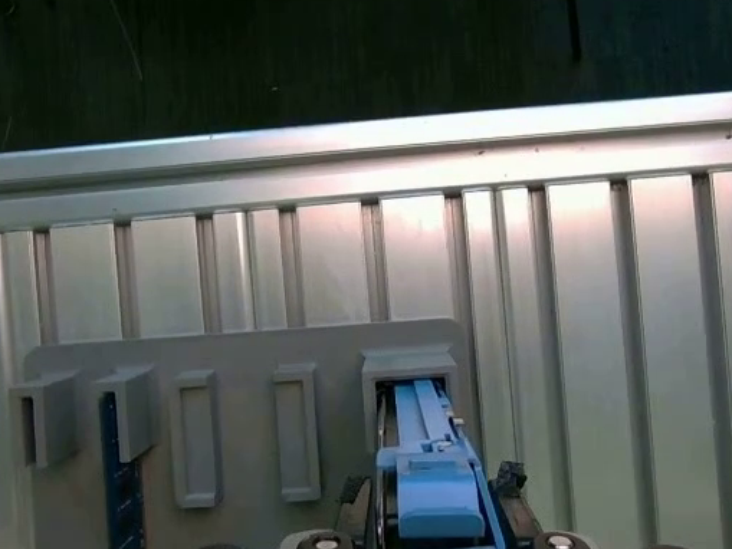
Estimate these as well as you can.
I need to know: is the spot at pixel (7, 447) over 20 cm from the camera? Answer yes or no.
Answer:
Yes
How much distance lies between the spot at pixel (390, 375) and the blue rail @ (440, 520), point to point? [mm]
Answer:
109 mm
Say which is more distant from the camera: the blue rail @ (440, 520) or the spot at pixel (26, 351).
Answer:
The spot at pixel (26, 351)
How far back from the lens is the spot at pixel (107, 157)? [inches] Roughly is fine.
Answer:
11 in
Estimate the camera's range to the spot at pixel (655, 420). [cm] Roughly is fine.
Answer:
26 cm
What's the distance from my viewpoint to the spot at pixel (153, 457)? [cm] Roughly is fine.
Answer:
27 cm
